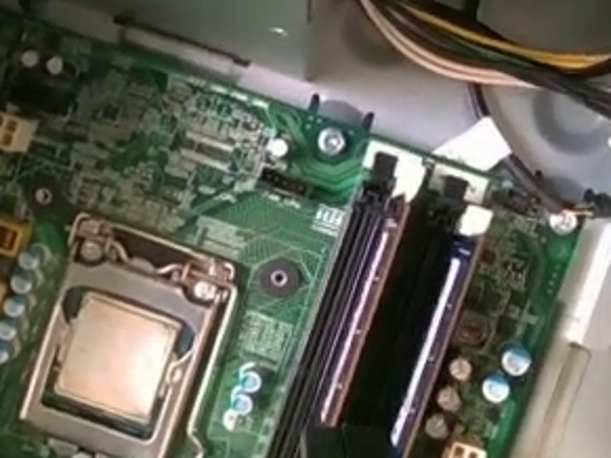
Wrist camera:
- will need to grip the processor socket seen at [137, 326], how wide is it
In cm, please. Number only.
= 5.0
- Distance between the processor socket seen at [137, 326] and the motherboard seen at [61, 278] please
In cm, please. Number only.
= 2.7
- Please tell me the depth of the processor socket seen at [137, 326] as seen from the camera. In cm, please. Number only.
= 24.5
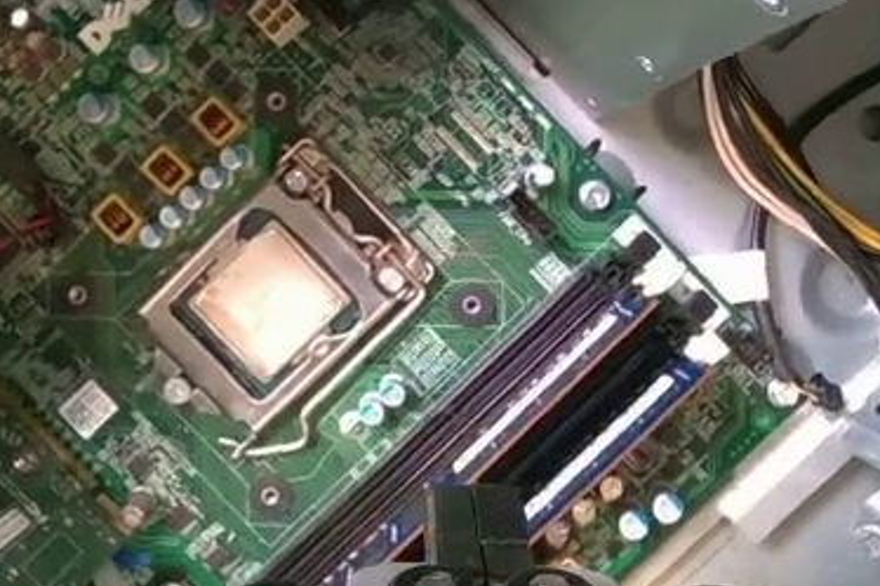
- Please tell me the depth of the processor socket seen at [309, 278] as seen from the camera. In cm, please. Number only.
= 24.3
